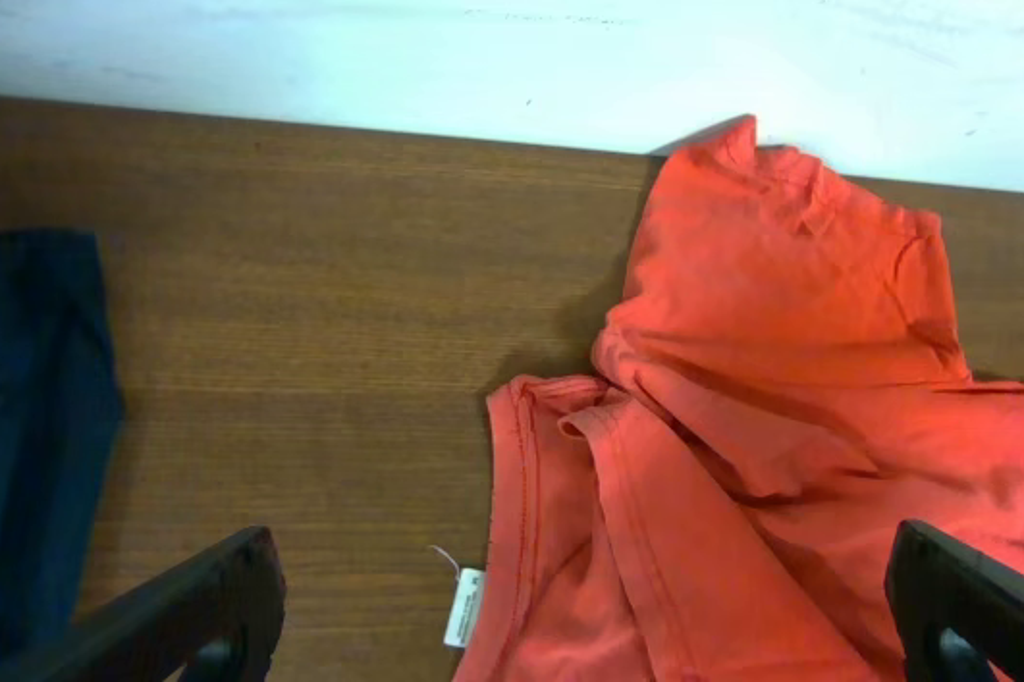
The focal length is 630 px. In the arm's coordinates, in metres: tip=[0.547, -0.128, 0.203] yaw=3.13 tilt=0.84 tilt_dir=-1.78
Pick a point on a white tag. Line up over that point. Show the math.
White tag: at (461, 609)
Going straight down, the gripper lands at: (493, 568)
Error right in the image ≈ -0.013 m
Error up in the image ≈ -0.017 m
Image right, in the arm's axes = (cos(yaw), sin(yaw)) = (cos(3.13), sin(3.13)) = (-1.000, 0.012)
Image up, in the arm's axes = (-sin(yaw), cos(yaw)) = (-0.012, -1.000)
Move = error right · image right + error up · image up = -0.013 · (-1.000, 0.012) + (-0.017) · (-0.012, -1.000) = (0.013, 0.017) m
Target = tip + move = (0.547, -0.128) + (0.013, 0.017) = (0.560, -0.111) m
Length of the move = √(0.013² + 0.017²) = 0.021 m
Already lined up (within 0.02 m)? 0.021 ≥ 0.02, so no
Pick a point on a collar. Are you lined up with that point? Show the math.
Collar: at (791, 182)
Going straight down, the gripper lands at: (493, 568)
Error right in the image ≈ 0.159 m
Error up in the image ≈ 0.215 m
Image right, in the arm's axes = (cos(yaw), sin(yaw)) = (cos(3.13), sin(3.13)) = (-1.000, 0.012)
Image up, in the arm's axes = (-sin(yaw), cos(yaw)) = (-0.012, -1.000)
Move = error right · image right + error up · image up = 0.159 · (-1.000, 0.012) + 0.215 · (-0.012, -1.000) = (-0.162, -0.213) m
Target = tip + move = (0.547, -0.128) + (-0.162, -0.213) = (0.385, -0.341) m
Length of the move = √((-0.162)² + (-0.213)²) = 0.268 m
Lined up (within 0.02 m)? 0.268 ≥ 0.02, so no
